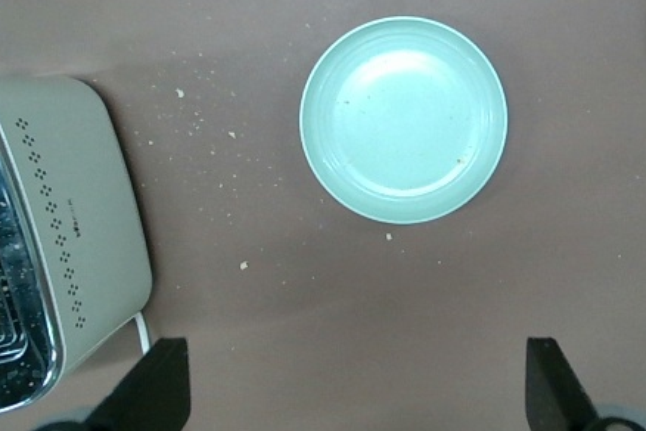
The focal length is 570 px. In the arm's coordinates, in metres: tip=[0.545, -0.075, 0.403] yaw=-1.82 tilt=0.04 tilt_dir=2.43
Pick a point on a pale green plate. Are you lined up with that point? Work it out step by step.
Pale green plate: at (404, 120)
Where the gripper would land: (392, 147)
Offset right in the image ≈ 0.013 m
Offset up in the image ≈ 0.026 m
Image right, in the arm's axes = (cos(yaw), sin(yaw)) = (cos(-1.82), sin(-1.82)) = (-0.247, -0.969)
Image up, in the arm's axes = (-sin(yaw), cos(yaw)) = (0.969, -0.247)
Move = offset right × image right + offset up × image up = 0.013 × (-0.247, -0.969) + 0.026 × (0.969, -0.247) = (0.022, -0.019) m
Goal = tip + move = (0.545, -0.075) + (0.022, -0.019) = (0.567, -0.094) m
Distance to move = √(0.022² + (-0.019)²) = 0.029 m
Lined up (within 0.02 m)? 0.029 ≥ 0.02, so no
